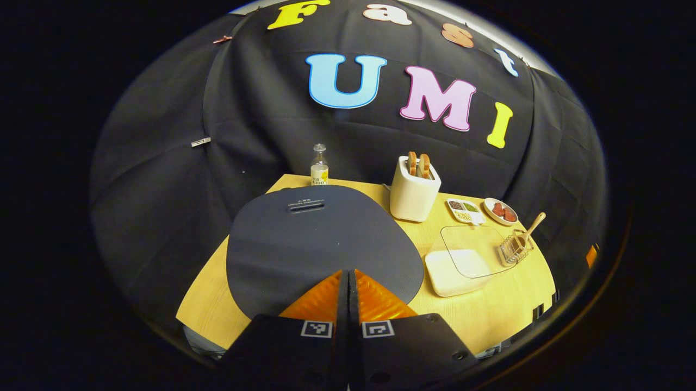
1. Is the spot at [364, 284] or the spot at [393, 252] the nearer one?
the spot at [364, 284]
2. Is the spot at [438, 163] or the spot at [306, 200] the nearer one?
the spot at [306, 200]
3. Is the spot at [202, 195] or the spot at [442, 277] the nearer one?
the spot at [442, 277]
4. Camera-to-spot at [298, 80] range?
53 cm
